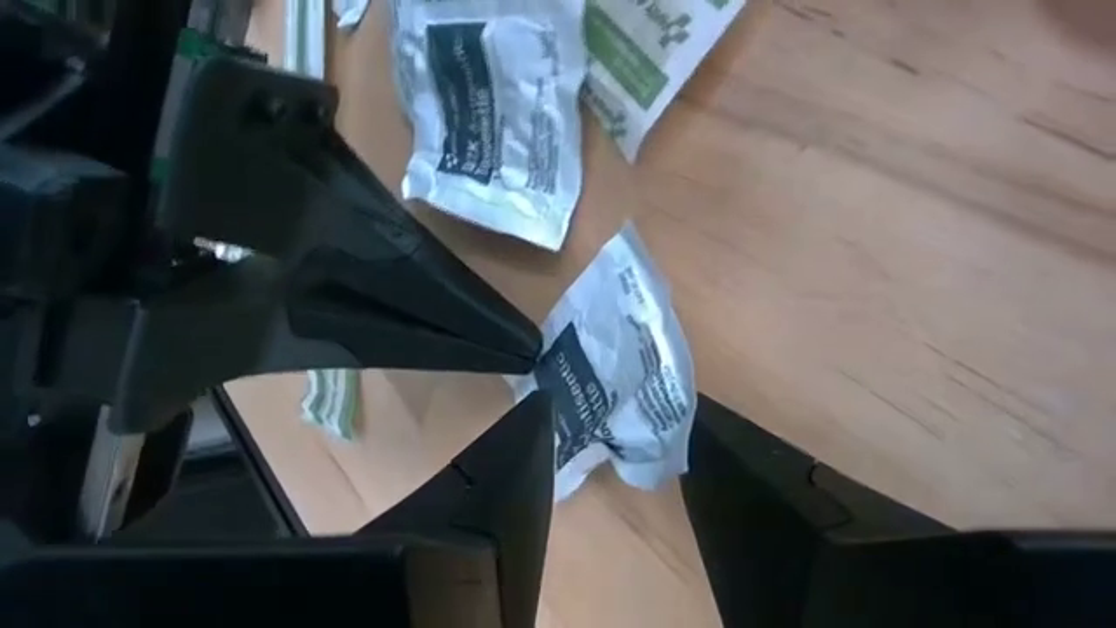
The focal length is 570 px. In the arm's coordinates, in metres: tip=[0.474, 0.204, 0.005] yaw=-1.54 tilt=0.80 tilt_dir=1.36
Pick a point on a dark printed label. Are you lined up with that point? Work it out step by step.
Dark printed label: at (574, 388)
Going straight down, the gripper lands at: (629, 406)
Gap right in the picture ≈ -0.016 m
Gap up in the picture ≈ 0.000 m
Picture right, in the arm's axes = (cos(yaw), sin(yaw)) = (cos(-1.54), sin(-1.54)) = (0.031, -1.000)
Picture up, in the arm's axes = (-sin(yaw), cos(yaw)) = (1.000, 0.031)
Move = gap right · picture right + gap up · picture up = -0.016 · (0.031, -1.000) + 0.000 · (1.000, 0.031) = (0.000, 0.016) m
Goal = tip + move = (0.474, 0.204) + (0.000, 0.016) = (0.474, 0.220) m
Distance to move = √(0.000² + 0.016²) = 0.016 m
Lined up (within 0.02 m)? 0.016 < 0.02, so yes
